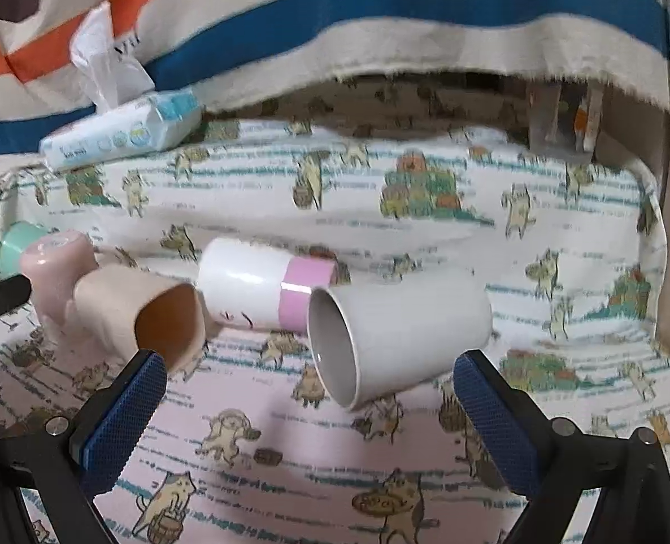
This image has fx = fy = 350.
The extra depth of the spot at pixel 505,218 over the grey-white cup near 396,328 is 0.107 metres.
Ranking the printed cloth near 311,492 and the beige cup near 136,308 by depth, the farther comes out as the beige cup.
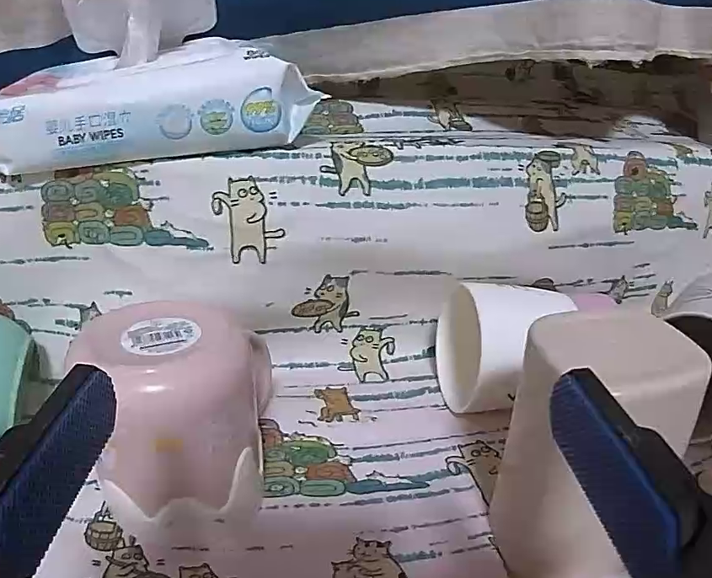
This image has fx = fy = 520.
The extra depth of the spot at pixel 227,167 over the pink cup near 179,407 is 0.109 metres.
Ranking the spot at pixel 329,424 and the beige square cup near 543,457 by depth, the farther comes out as the spot at pixel 329,424.
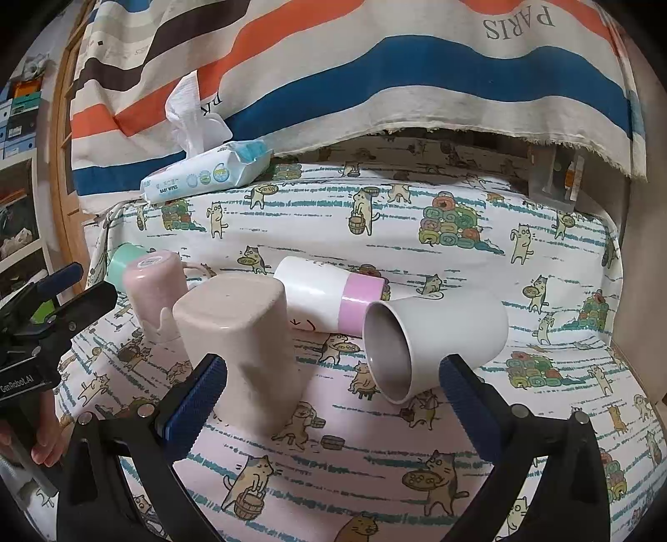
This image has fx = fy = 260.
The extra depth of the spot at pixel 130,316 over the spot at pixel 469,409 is 0.225 metres.
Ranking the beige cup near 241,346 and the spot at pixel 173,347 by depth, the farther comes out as the spot at pixel 173,347.
